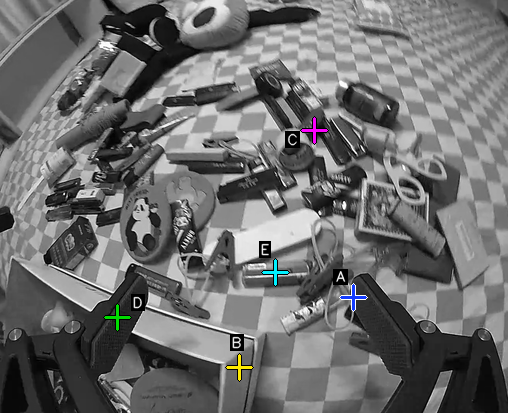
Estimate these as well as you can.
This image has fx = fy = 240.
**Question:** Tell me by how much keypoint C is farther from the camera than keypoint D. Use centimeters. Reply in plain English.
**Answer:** About 23.3 centimetres further away.

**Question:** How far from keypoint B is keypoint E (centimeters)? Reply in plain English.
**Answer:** Best guess: 11.7 centimetres.

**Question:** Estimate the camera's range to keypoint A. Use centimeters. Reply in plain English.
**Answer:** Estimated at 10.5 centimetres.

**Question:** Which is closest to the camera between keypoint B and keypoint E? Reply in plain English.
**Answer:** Keypoint B, it seems.

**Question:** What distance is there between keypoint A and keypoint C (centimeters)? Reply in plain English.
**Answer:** About 25.6 centimetres.

